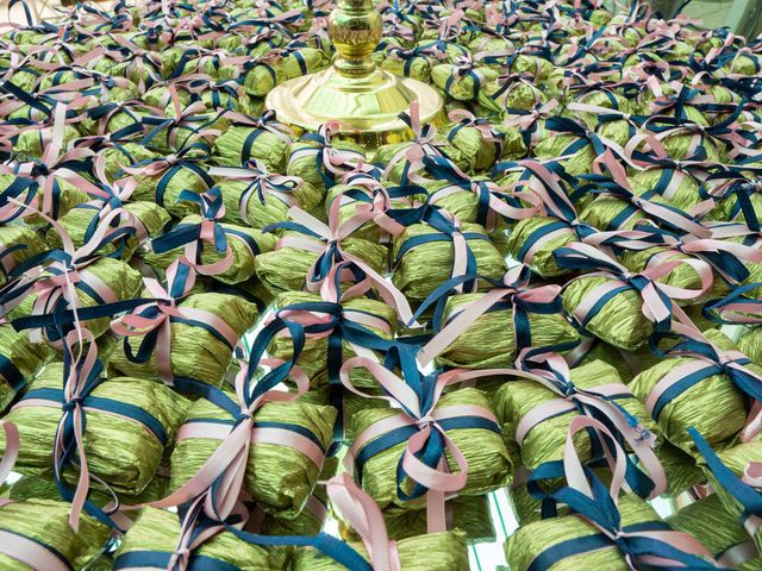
Find the distance between the ribbon bow at <200, 233> and the camera.
1: 145mm
2: 269mm
3: 499mm
3
Find the distance between the point at <224, 440> and the camera.
1: 2066mm
2: 681mm
3: 1186mm
4: 391mm
4
Find the distance between the green wrapped package at <266, 452> and the camera.
1: 391mm
2: 39mm
3: 181mm
4: 84mm
1
Find the distance between the gold urn base at <356, 104> and the camera.
1: 310mm
2: 670mm
3: 456mm
4: 986mm
2
Find the distance between the point at <148, 435> and the camera.
1: 405mm
2: 135mm
3: 78mm
4: 234mm
1
Find the distance between the point at <332, 364> and the camera.
1: 244mm
2: 786mm
3: 136mm
4: 438mm
4
The point at <75, 187> — depth?
1: 565mm
2: 1406mm
3: 891mm
1
Next, the distance between the green wrapped package at <266, 452> and the gold urn base at <356, 104>.
1: 356mm
2: 180mm
3: 707mm
1
